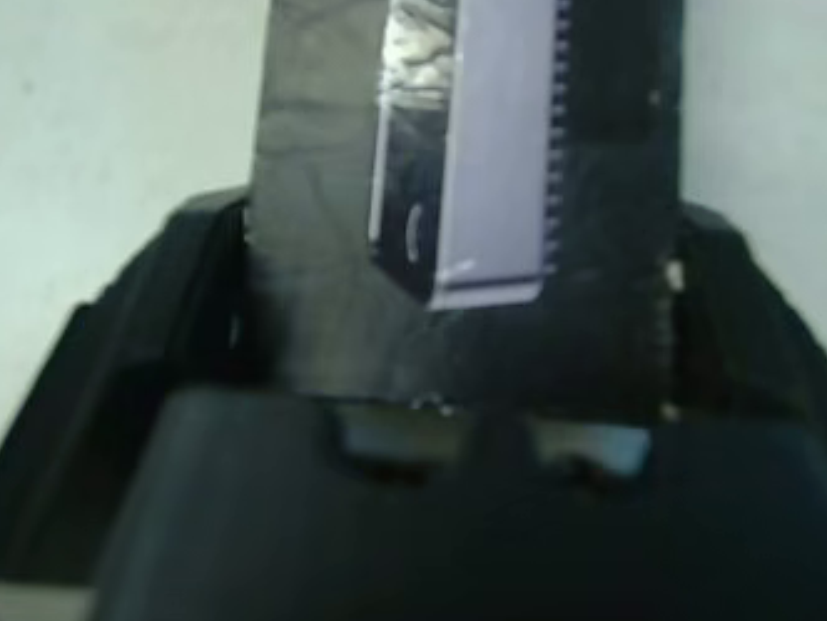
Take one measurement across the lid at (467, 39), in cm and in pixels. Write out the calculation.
Actual size ~ 5.8 cm
Opposite edges: (269, 32), (682, 48)
Size in the image = sqrt((682 - 269)**2 + (48 - 32)**2) = 413 px
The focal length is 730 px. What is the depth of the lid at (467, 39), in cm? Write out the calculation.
Distance = focal length * actual size / size in the image = 730 * 5.8 / 413 = 10.3 cm
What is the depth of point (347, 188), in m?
0.10
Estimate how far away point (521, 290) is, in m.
0.09
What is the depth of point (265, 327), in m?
0.10
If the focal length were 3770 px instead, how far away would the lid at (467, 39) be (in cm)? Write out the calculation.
Distance = focal length * actual size / size in the image = 3770 * 5.8 / 413 = 52.9 cm
